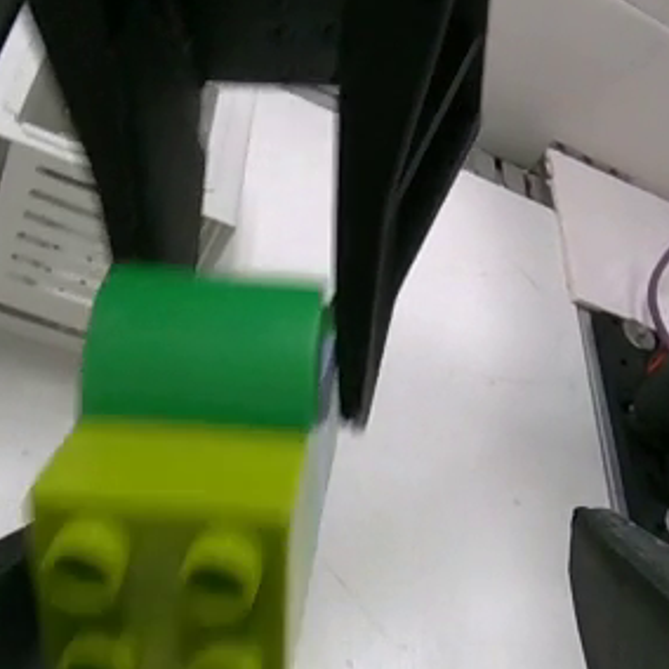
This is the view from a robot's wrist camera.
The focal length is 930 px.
**Moving sideways, through which edge could the green curved brick at pixel (184, 345) leave the frame after the shorter trip: right or left?**
left

**Is the right half of the image free of the green curved brick at pixel (184, 345)?**
yes

